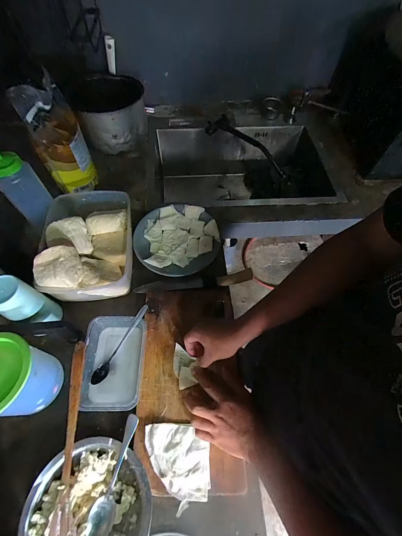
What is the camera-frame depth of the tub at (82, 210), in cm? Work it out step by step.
Edges: (84, 191), (84, 301)
Real size across the line of sight ≈ 25.1 cm
Size in the image = 301 - 191 = 110 px
Focal length ≈ 260 px
Distance from the camera = focal length · real size / size in the image = 260 · 25.1 / 110 = 59.3 cm
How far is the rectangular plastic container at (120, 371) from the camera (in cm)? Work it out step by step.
Edges: (118, 316), (108, 411)
Real size across the line of sight ≈ 19.1 cm
Size in the image = √((118 - 108)² + (411 - 316)²) = 96 px
Distance from the camera = focal length · real size / size in the image = 260 · 19.1 / 96 = 51.7 cm
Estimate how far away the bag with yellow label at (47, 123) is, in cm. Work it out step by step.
Edges: (29, 84), (85, 190)
Real size across the line of sight ≈ 29.9 cm
Size in the image = √((85 - 29)² + (190 - 84)²) = 120 px
Distance from the camera = focal length · real size / size in the image = 260 · 29.9 / 120 = 64.8 cm
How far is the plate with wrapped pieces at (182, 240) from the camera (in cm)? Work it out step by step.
Edges: (132, 240), (220, 240)
Real size across the line of sight ≈ 22.6 cm
Size in the image = 220 - 132 = 88 px
Distance from the camera = focal length · real size / size in the image = 260 · 22.6 / 88 = 66.8 cm
